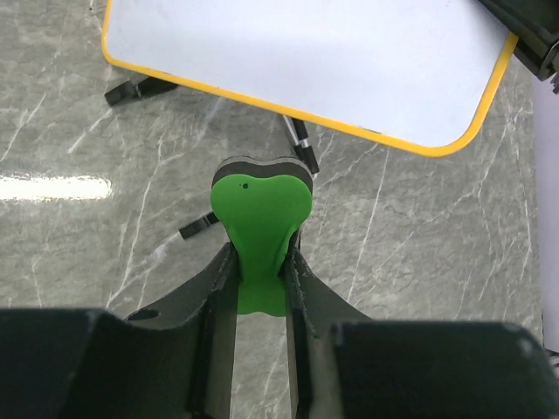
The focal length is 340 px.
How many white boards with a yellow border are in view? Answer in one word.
One

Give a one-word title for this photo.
Gripping

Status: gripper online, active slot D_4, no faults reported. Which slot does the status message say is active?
Slot D_4

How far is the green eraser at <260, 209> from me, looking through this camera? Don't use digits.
twelve centimetres

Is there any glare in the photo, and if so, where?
Yes, there is a bright streak of reflected light on the grey surface at the left.

